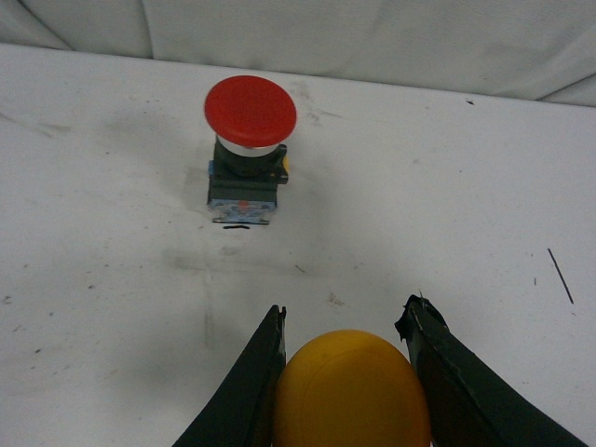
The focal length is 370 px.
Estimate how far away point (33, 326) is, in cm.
16.5
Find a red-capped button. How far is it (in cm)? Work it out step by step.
Position in the image: (249, 111)
Edges: (205, 111), (295, 111)
Apparent size = 295 - 205 = 90 px
Real size ~ 3.7 cm
Depth = focal length * real size / apparent size = 370 * 3.7 / 90 = 15.2 cm
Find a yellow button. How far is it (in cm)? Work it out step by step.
Position in the image: (348, 391)
Edges: (277, 388), (421, 388)
Apparent size = 421 - 277 = 144 px
Real size ~ 3.2 cm
Depth = focal length * real size / apparent size = 370 * 3.2 / 144 = 8.2 cm
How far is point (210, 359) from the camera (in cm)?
17.2
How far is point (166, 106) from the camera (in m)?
0.237
